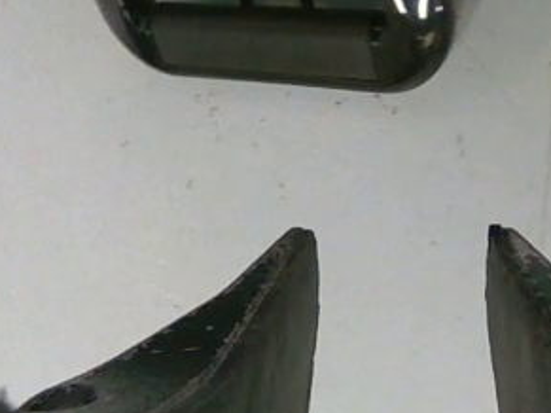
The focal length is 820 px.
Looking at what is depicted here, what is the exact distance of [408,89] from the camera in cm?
25.8

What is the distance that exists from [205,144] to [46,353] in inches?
4.51

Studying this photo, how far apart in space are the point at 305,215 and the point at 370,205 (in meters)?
0.025

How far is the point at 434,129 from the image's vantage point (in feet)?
0.860

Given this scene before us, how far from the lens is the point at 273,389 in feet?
0.331

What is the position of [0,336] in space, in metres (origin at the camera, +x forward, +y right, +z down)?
(0.371, -0.114, 0.054)

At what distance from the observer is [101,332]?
0.340 m

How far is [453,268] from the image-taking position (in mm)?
259

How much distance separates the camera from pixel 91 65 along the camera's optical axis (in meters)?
0.345

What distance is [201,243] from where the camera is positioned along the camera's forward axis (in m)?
0.313

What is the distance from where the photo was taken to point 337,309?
0.281m

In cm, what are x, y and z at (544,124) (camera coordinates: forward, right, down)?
(24.2, 8.3, -2.5)

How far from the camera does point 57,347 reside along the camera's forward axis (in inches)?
13.88

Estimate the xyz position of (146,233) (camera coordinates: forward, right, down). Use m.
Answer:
(0.328, -0.048, 0.010)

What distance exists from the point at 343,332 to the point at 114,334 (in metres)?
0.102

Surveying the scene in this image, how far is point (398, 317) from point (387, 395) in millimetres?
26
